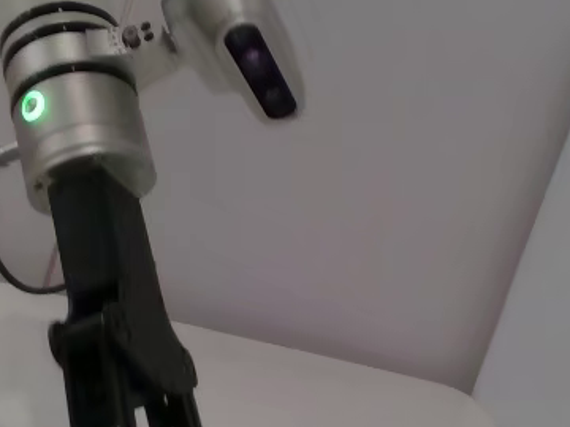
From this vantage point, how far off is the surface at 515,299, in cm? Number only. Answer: 79.5
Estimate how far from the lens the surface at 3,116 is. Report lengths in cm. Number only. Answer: 69.3
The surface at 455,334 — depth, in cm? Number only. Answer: 81.7
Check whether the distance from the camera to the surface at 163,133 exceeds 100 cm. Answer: nope
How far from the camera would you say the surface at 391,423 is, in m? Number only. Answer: 0.718
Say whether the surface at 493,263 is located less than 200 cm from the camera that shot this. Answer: yep
